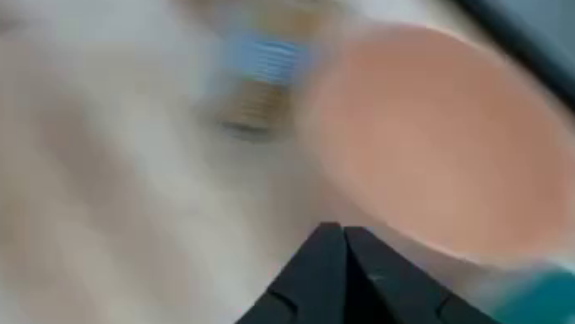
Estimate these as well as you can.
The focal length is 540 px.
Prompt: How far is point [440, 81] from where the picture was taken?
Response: about 12.7 in

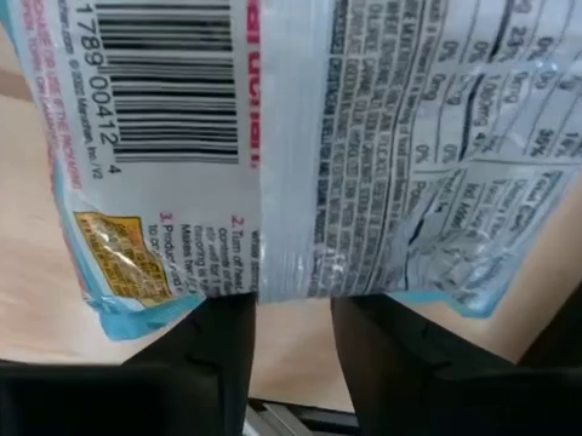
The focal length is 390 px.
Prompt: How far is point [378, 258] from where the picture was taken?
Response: about 3.0 in

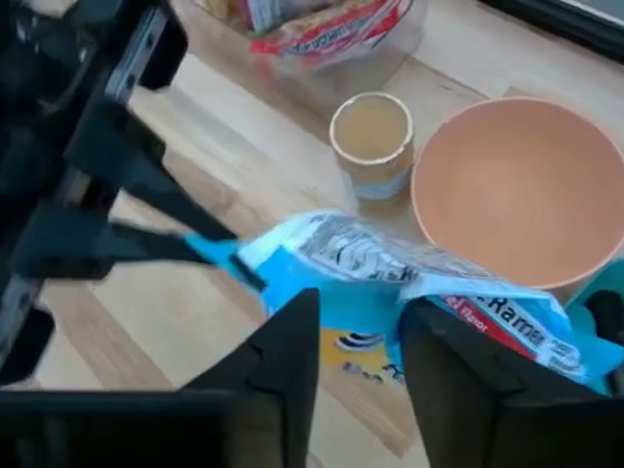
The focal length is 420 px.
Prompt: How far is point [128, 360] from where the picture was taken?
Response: about 15.5 in

